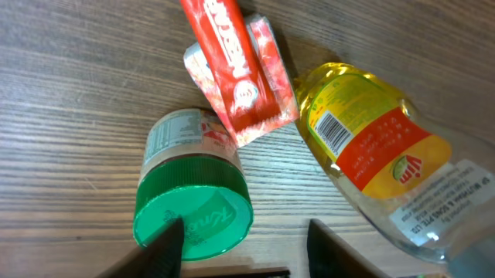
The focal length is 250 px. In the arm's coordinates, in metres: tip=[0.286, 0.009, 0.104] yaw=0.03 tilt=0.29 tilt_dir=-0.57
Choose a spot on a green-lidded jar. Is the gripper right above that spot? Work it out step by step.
Green-lidded jar: at (193, 186)
Spot straight below the gripper: (213, 118)
Error right in the picture ≈ -0.017 m
Error up in the picture ≈ -0.005 m
Picture right, in the arm's axes = (cos(yaw), sin(yaw)) = (cos(0.03), sin(0.03)) = (1.000, 0.030)
Picture up, in the arm's axes = (-sin(yaw), cos(yaw)) = (-0.030, 1.000)
Move = error right × picture right + error up × picture up = -0.017 × (1.000, 0.030) + (-0.005) × (-0.030, 1.000) = (-0.017, -0.006) m
Target = tip + move = (0.286, 0.009) + (-0.017, -0.006) = (0.269, 0.003) m
Length of the move = √((-0.017)² + (-0.006)²) = 0.018 m
Lined up (within 0.02 m)? 0.018 < 0.02, so yes
